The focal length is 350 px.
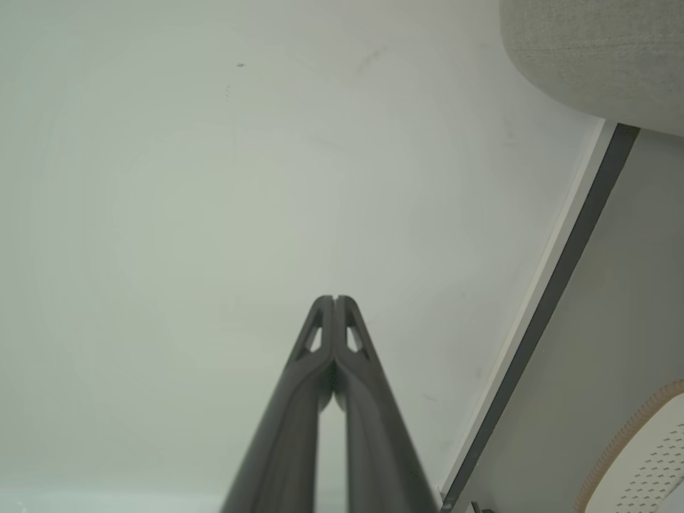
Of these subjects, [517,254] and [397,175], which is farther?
[517,254]

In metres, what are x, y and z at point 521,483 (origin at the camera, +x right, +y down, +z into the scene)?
(0.391, 0.495, 0.707)

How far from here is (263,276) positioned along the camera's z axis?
598mm

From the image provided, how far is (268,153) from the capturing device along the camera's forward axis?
0.513 metres

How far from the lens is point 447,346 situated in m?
0.704

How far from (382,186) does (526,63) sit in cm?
25.7

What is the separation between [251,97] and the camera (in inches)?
18.88

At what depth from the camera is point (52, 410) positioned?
27.23 inches

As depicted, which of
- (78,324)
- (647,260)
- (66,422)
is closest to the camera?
(647,260)

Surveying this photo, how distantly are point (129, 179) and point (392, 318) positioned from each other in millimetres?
496

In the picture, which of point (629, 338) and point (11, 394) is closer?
point (629, 338)

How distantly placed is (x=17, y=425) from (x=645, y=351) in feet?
3.977

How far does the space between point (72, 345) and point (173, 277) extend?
0.865 ft

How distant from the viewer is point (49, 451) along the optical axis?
0.744 metres

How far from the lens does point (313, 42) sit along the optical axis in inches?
18.04

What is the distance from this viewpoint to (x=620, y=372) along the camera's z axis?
1.700ft

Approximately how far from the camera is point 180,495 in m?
0.861

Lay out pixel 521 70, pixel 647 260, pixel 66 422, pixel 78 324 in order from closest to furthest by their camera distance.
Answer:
pixel 521 70 < pixel 647 260 < pixel 78 324 < pixel 66 422

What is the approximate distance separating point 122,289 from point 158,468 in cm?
52.7

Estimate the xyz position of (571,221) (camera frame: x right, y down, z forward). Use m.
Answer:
(0.388, -0.059, 0.589)

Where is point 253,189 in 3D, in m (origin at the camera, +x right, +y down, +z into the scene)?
(-0.137, -0.101, 0.532)

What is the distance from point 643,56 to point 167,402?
2.836 feet

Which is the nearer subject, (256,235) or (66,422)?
(256,235)
